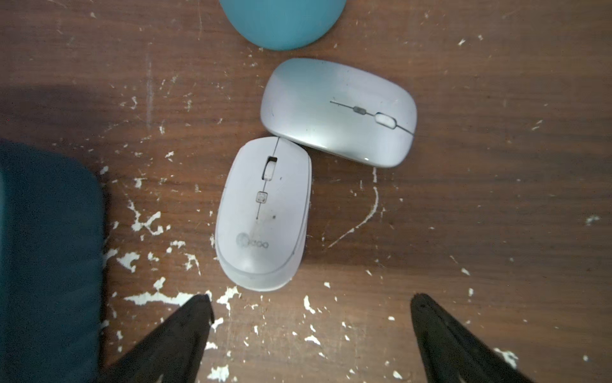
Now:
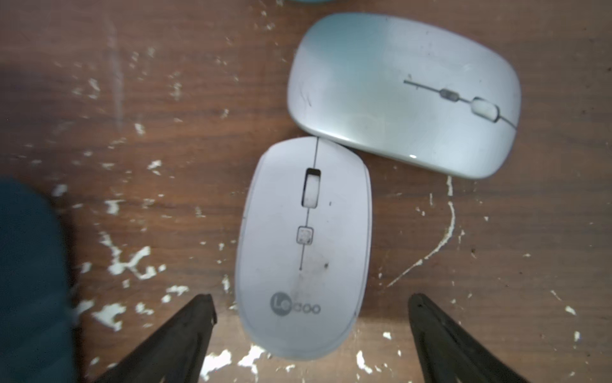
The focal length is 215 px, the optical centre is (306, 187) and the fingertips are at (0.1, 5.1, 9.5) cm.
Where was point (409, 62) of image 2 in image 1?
[334, 89]
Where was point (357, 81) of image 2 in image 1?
[303, 101]
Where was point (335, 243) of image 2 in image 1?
[282, 203]
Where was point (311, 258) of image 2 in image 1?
[264, 212]
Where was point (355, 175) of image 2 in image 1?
[301, 162]
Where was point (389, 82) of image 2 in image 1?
[323, 102]
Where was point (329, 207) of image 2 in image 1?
[280, 180]
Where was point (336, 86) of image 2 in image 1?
[290, 104]
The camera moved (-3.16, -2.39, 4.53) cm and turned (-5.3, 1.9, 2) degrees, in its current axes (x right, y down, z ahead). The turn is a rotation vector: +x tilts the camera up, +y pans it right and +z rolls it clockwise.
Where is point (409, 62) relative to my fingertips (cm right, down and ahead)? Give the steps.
In image 1: (334, 89)
Lens distortion: small
Corrected for the turn = (334, 89) rotated by (5.3, -1.9, -2) degrees = (324, 63)
Disparity in x = 324 - 409 = -85 px
Pixels from centre = 324 - 306 = 18 px
Depth = (focal length * move right - pixels from centre * move ahead) / disparity = (215 * (-3.16) - 18 * 4.53) / (-85) = (-679.4 - 81.54) / (-85) = -760.94 / (-85) = 9.0 cm
Right of the camera: about 4.3 cm
Down from the camera: about -4.8 cm
Offset = (right, down, depth) - fingertips = (4.3, -4.8, 9.0) - (0.1, 5.1, 9.5) = (4.2, -9.9, -0.5) cm
Between the fingers? no
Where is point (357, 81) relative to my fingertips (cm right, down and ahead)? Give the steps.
In image 1: (303, 101)
Lens distortion: small
Corrected for the turn = (303, 101) rotated by (5.3, -1.9, -2) degrees = (292, 77)
Disparity in x = 292 - 357 = -65 px
Pixels from centre = 292 - 306 = -14 px
Depth = (focal length * move right - pixels from centre * move ahead) / disparity = (215 * (-3.16) - (-14) * 4.53) / (-65) = (-679.4 - (-63.42)) / (-65) = -615.98 / (-65) = 9.5 cm
Right of the camera: about 2.3 cm
Down from the camera: about -4.4 cm
Offset = (right, down, depth) - fingertips = (2.3, -4.4, 9.5) - (0.1, 5.1, 9.5) = (2.2, -9.5, 0.0) cm
Between the fingers? no
